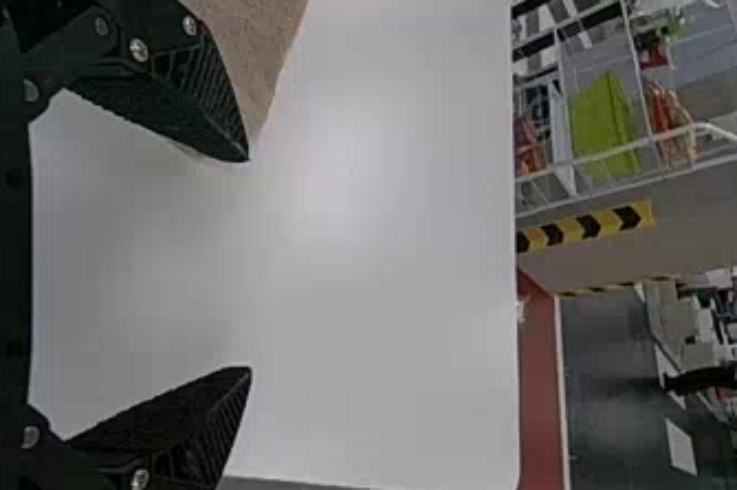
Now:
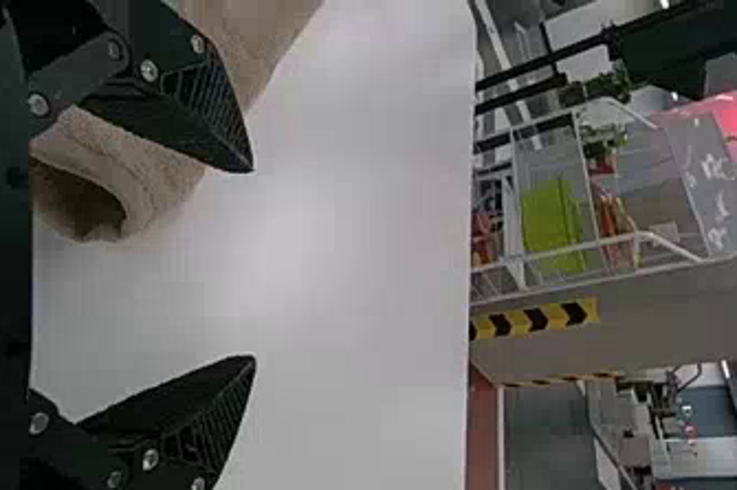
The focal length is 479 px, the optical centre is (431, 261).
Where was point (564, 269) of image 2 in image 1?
[615, 171]
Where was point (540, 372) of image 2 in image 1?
[595, 280]
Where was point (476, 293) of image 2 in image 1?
[526, 203]
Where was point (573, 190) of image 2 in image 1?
[623, 87]
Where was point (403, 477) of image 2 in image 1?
[461, 341]
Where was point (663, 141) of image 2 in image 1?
[726, 22]
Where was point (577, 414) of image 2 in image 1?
[636, 320]
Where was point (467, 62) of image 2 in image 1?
out of view
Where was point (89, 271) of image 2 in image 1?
[196, 157]
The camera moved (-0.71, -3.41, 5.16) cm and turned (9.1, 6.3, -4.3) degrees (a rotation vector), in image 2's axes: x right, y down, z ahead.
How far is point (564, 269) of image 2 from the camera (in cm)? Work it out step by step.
In image 1: (615, 171)
Lens distortion: small
With the camera's turn undone = (615, 171) rotated by (-9.1, -6.3, 4.3) degrees = (558, 261)
Disparity in y = 261 − 269 = -8 px, too small to triangulate
Depth by eye ≈ 184.3 cm
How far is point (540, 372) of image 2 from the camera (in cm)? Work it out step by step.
In image 1: (595, 280)
Lens distortion: small
With the camera's turn undone = (595, 280) rotated by (-9.1, -6.3, 4.3) degrees = (536, 366)
Disparity in y = 366 − 372 = -6 px, too small to triangulate
Depth by eye ≈ 288.0 cm
